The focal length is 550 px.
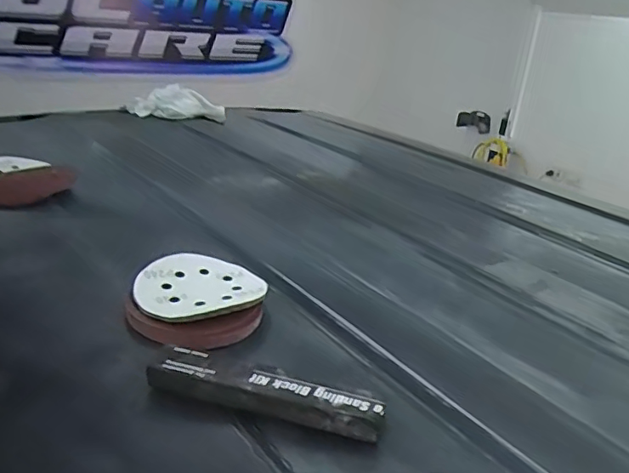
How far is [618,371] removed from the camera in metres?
0.477

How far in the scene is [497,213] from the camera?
2.793 ft

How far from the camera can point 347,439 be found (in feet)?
1.264

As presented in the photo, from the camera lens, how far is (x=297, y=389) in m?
0.398

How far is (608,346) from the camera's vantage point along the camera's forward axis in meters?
0.519

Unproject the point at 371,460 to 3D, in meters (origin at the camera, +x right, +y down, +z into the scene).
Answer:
(0.038, 0.152, 0.374)

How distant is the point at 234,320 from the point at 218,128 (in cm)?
85.3

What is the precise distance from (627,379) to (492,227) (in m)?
0.354

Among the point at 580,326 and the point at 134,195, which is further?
the point at 134,195

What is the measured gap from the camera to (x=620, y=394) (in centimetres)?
44.8

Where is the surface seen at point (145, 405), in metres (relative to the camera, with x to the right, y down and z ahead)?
(-0.127, 0.127, 0.414)

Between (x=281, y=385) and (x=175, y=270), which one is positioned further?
(x=175, y=270)

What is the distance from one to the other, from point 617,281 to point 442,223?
0.795 ft

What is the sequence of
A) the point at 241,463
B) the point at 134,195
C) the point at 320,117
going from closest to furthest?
the point at 241,463, the point at 134,195, the point at 320,117

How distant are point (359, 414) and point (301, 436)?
1.72 inches

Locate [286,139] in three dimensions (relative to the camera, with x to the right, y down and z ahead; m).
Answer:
(-0.072, -0.253, 1.444)

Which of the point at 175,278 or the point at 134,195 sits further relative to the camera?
the point at 134,195

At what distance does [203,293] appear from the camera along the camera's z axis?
1.696 feet

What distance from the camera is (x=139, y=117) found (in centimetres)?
125.1

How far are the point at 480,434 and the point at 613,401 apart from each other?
127 mm

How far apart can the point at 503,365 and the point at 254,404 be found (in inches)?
8.74

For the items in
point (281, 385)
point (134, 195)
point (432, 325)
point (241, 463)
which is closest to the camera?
point (241, 463)

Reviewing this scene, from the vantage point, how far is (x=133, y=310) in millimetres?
483
